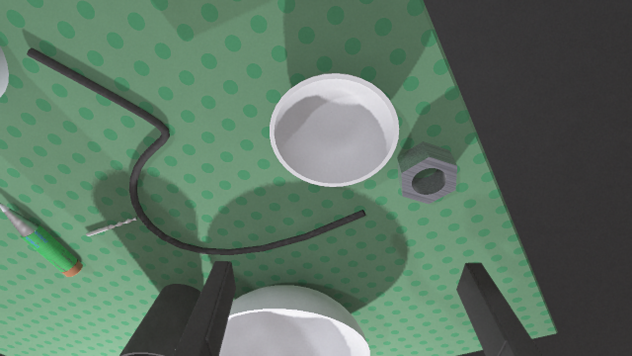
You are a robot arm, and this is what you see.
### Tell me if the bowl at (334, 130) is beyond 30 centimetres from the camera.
No

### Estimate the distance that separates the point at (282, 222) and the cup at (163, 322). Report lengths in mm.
A straight line from the point at (282, 222) to the cup at (163, 322) would be 159 millimetres long.

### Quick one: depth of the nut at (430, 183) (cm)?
The nut at (430, 183) appears at a camera distance of 25.7 centimetres.

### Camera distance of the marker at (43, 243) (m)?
Measured from the camera, the marker at (43, 243) is 0.312 metres away.

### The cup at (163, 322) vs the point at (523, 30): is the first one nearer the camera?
Yes

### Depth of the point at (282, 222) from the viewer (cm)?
Relative to the camera, the point at (282, 222) sits at a depth of 30.1 centimetres.

